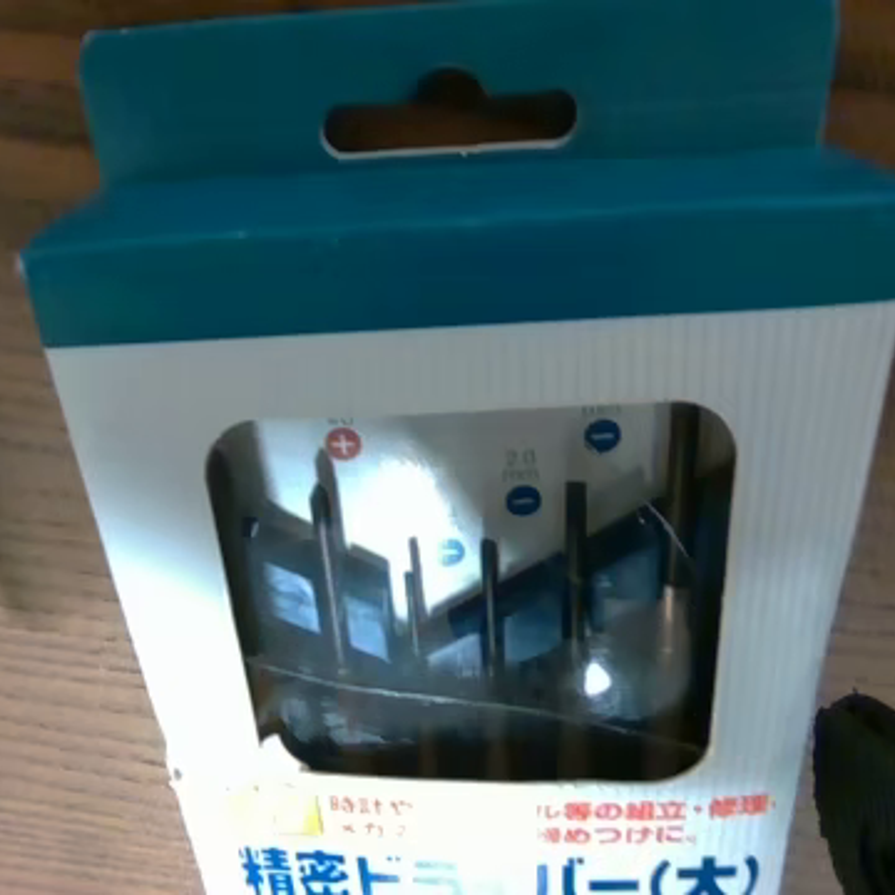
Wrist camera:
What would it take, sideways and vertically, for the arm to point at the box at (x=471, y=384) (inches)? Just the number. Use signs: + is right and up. [0.2, 1.8]
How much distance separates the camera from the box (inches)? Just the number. 2.9
